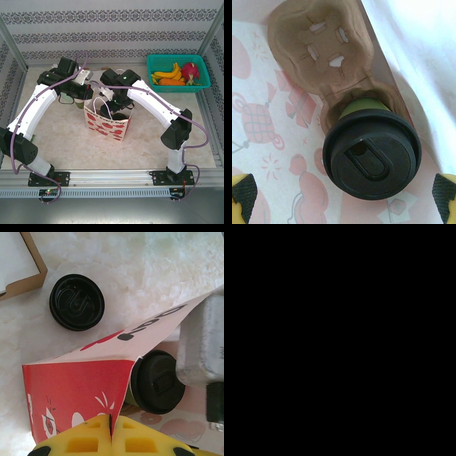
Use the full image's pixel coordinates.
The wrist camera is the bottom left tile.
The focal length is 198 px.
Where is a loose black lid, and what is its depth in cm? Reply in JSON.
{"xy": [76, 302], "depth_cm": 33.1}
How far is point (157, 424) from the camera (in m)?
0.288
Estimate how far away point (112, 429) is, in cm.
7.5
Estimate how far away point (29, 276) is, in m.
0.292
